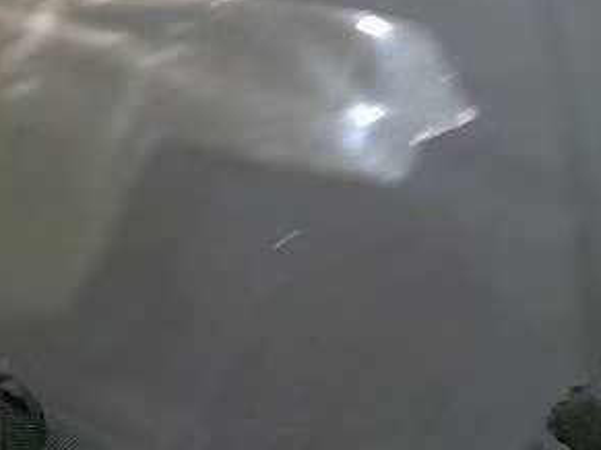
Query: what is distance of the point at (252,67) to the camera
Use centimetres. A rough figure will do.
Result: It's roughly 20 centimetres from the lens.
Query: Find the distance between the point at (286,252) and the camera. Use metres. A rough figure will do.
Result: Estimated at 0.15 metres.
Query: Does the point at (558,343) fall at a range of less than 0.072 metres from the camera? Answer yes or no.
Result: no
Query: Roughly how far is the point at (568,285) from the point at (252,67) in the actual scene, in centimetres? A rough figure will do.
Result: roughly 9 centimetres
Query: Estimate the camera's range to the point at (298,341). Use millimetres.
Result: Its depth is about 132 millimetres.
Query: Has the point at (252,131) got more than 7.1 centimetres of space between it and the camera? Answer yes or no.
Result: yes
